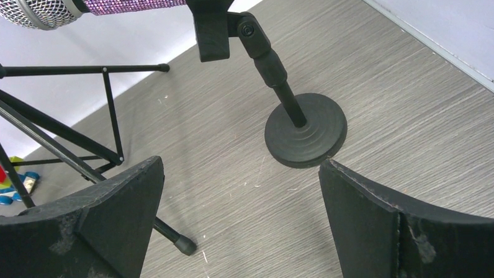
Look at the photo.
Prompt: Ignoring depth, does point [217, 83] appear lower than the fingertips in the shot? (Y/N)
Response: N

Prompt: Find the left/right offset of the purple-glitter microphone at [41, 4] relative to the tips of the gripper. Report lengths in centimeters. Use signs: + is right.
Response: -12.5

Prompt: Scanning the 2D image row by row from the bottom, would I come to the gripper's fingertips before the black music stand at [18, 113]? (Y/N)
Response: Y

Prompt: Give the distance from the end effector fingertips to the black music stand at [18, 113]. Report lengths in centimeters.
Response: 31.3

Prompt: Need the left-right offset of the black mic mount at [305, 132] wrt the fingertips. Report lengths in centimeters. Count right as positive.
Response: +7.7

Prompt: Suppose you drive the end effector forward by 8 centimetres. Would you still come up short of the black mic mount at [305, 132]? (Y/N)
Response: Y

